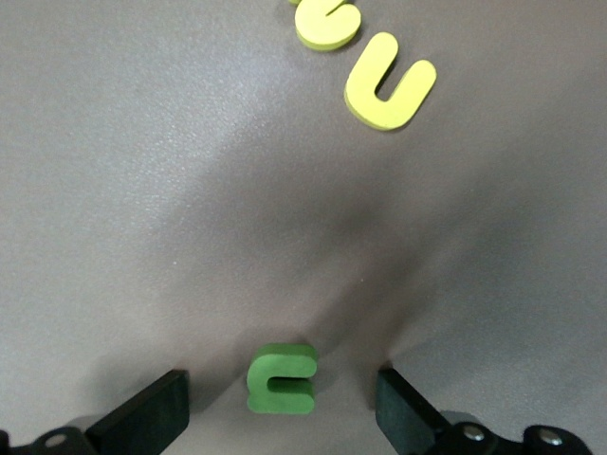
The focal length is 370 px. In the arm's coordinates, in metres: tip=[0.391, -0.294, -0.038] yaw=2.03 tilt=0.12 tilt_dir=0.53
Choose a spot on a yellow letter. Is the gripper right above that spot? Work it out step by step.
Yellow letter: pixel (391, 114)
Where the gripper would land: (283, 370)
Gap right in the picture ≈ 0.038 m
Gap up in the picture ≈ 0.106 m
Picture right, in the arm's axes = (cos(yaw), sin(yaw)) = (cos(2.03), sin(2.03)) = (-0.443, 0.896)
Picture up, in the arm's axes = (-sin(yaw), cos(yaw)) = (-0.896, -0.443)
Move = gap right · picture right + gap up · picture up = 0.038 · (-0.443, 0.896) + 0.106 · (-0.896, -0.443) = (-0.112, -0.013) m
New position = tip + move = (0.391, -0.294) + (-0.112, -0.013) = (0.279, -0.307) m
Distance to move = √((-0.112)² + (-0.013)²) = 0.113 m
Lined up (within 0.02 m)? 0.113 ≥ 0.02, so no
